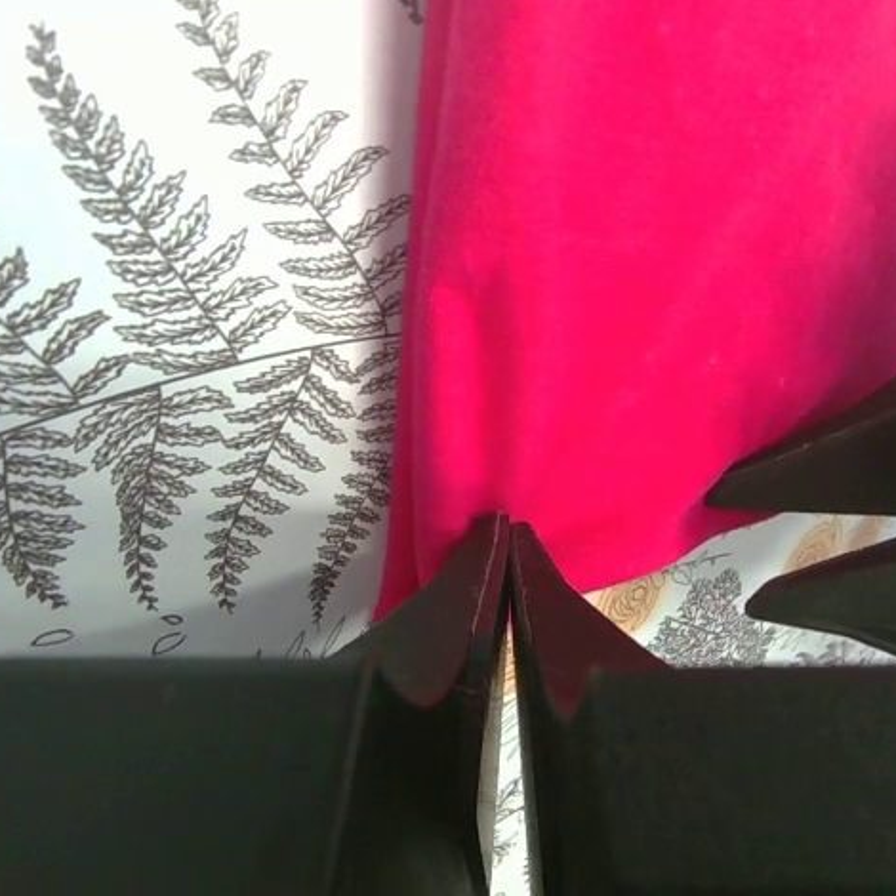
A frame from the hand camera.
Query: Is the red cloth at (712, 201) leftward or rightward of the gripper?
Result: right
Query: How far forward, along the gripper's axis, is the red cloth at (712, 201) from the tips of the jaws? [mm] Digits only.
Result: 54
